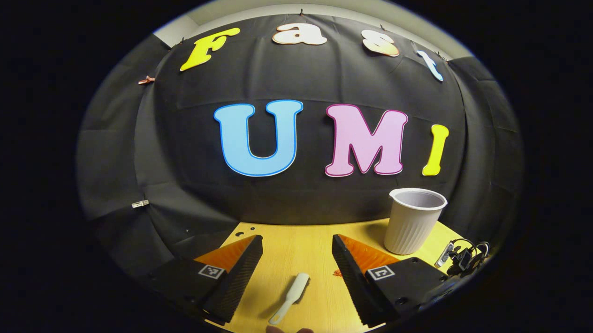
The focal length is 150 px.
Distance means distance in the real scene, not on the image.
Operator: How far is the spot at (297, 143) to the spot at (319, 163)?
Robot: 109 millimetres
Operator: How far is the spot at (262, 184) to the spot at (315, 125)?
Robot: 308 millimetres
Operator: How far is the spot at (250, 161) to the spot at (190, 187)?
Robot: 358 millimetres
Operator: Which one's nearer, the spot at (190, 187) or the spot at (389, 97)?
Robot: The spot at (389, 97)
Operator: Compute the depth of the spot at (262, 184) in camera coordinates.
Robot: 550 millimetres
Operator: I'd like the distance from the camera to the spot at (315, 125).
Robot: 484 millimetres
Operator: quick q: the spot at (297, 143) under 220 millimetres from the cam?
Robot: No
